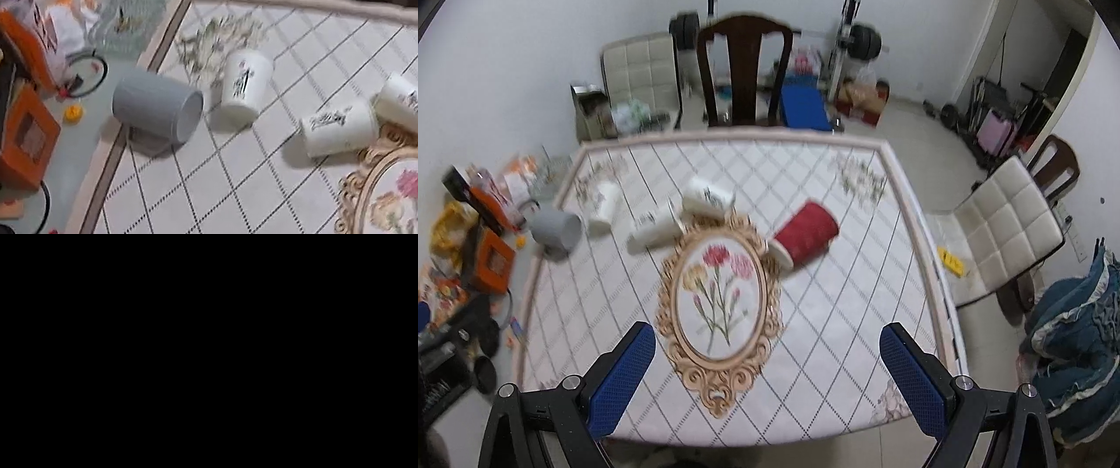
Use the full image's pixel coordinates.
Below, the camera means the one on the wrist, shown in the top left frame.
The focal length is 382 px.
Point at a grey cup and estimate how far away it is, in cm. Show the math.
Location: (157, 112)
Edge pixels: (144, 133), (169, 78)
Size in the image = √((169 - 144)² + (133 - 78)²) = 60 px
True size ≈ 8.2 cm
Depth = focal length · true size / size in the image = 382 · 8.2 / 60 = 52.2 cm
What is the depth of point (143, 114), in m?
0.489
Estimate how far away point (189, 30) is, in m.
0.666
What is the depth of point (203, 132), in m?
0.544
